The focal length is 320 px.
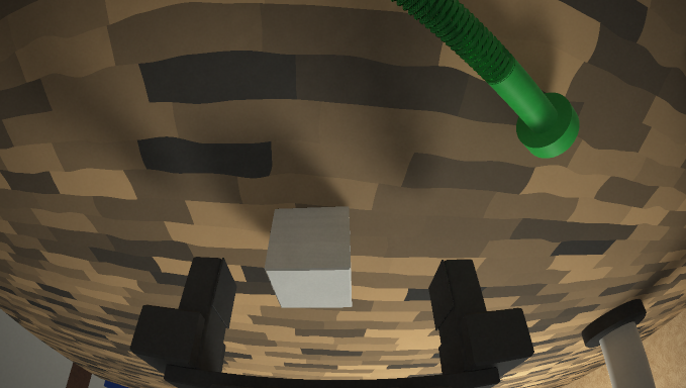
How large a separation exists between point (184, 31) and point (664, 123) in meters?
0.208

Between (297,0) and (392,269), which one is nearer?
(297,0)

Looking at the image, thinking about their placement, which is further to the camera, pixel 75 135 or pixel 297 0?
pixel 75 135

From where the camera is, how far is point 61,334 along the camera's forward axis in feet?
1.079

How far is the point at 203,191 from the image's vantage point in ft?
0.422

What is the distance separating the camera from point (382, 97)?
0.332ft

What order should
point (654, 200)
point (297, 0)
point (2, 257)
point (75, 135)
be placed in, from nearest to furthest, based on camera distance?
point (297, 0) < point (75, 135) < point (654, 200) < point (2, 257)

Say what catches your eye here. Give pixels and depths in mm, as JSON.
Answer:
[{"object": "cube", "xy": [310, 258], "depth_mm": 116}, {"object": "bolt", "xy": [488, 62], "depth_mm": 75}]

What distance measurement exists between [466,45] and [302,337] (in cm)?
23.7

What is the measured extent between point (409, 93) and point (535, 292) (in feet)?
0.620

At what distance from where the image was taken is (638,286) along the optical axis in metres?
0.221

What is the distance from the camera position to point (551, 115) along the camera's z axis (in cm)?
8.5

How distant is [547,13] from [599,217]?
0.421 ft

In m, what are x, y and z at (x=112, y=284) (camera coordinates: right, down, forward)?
(-0.173, 0.067, 0.191)

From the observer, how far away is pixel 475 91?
9.9 cm

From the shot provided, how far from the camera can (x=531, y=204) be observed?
0.447 feet

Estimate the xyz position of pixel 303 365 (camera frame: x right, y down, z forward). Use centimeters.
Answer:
(-4.0, 17.6, 29.7)

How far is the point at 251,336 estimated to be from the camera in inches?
9.53
